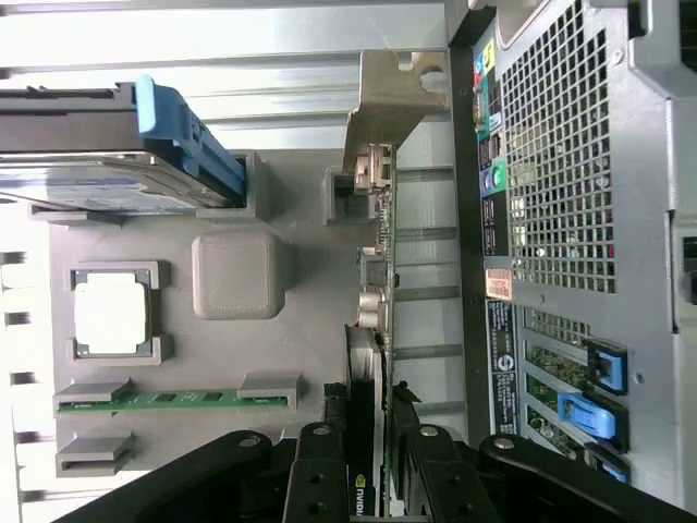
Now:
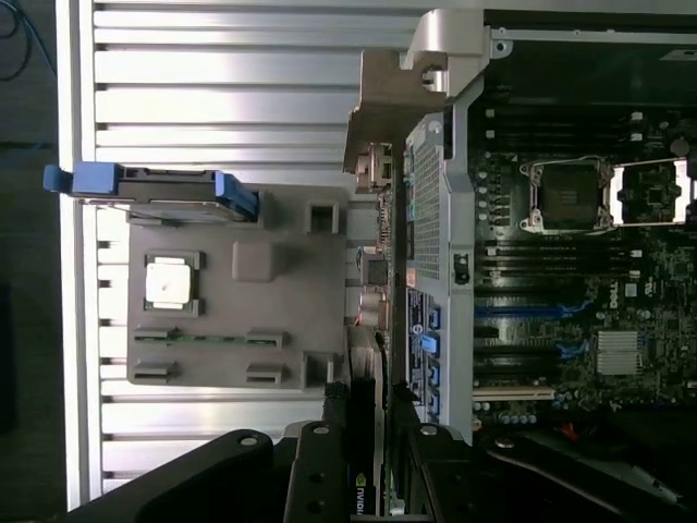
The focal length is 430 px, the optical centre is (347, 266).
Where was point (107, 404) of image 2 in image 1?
[30, 503]
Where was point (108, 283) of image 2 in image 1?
[23, 317]
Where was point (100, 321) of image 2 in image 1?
[14, 377]
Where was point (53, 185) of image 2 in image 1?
out of view
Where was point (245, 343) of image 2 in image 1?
[238, 403]
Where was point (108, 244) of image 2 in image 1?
[18, 257]
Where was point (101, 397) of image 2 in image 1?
[21, 493]
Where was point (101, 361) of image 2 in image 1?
[18, 438]
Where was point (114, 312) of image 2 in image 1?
[35, 361]
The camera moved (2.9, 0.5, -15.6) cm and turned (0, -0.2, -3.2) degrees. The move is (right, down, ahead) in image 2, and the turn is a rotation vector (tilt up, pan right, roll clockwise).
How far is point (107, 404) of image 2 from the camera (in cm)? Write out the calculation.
Same point in image 1: (30, 503)
Lens distortion: small
Without the rotation = (30, 503) rotated by (0, 0.2, 3.2) degrees = (20, 484)
Disparity in x = 20 - 107 = -87 px
Pixels from centre = 20 - 347 = -327 px
Depth = (focal length × move right - pixels from centre × move ahead) / disparity = (430 × 2.9 - (-327) × (-15.6)) / (-87) = (1247 - 5101.2) / (-87) = -3854.2 / (-87) = 44.3 cm
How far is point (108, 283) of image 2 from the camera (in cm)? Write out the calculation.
Same point in image 1: (23, 317)
Lens distortion: small
Without the rotation = (23, 317) rotated by (0, 0.2, 3.2) degrees = (23, 299)
Disparity in x = 23 - 108 = -85 px
Pixels from centre = 23 - 347 = -324 px
Depth = (focal length × move right - pixels from centre × move ahead) / disparity = (430 × 2.9 - (-324) × (-15.6)) / (-85) = (1247 - 5054.4) / (-85) = -3807.4 / (-85) = 44.8 cm
